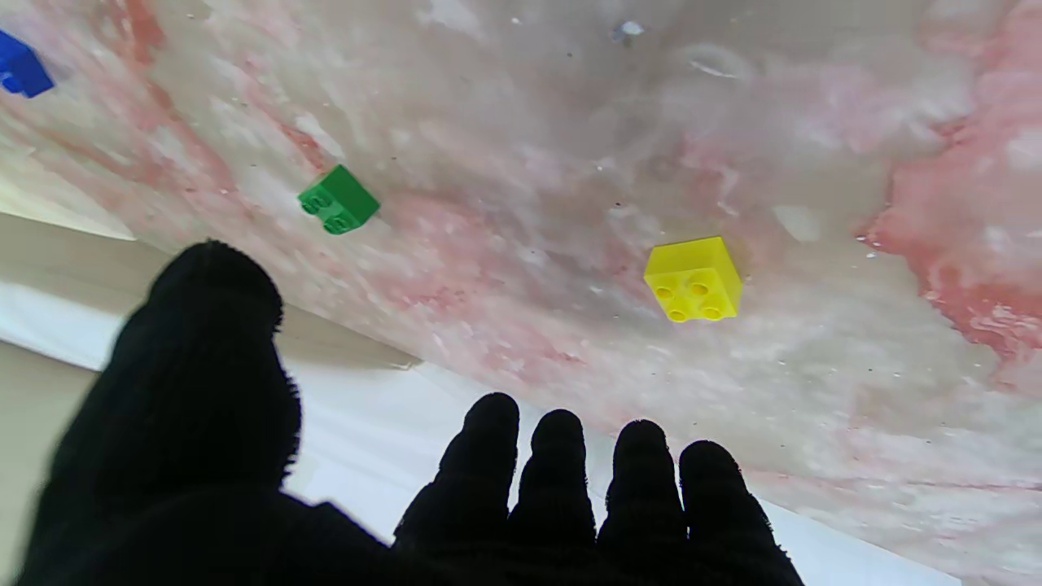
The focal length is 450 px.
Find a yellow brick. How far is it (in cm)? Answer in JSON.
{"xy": [693, 279], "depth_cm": 19.4}
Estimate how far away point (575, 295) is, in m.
0.276
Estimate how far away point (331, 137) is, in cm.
24.7
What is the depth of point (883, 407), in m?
0.238
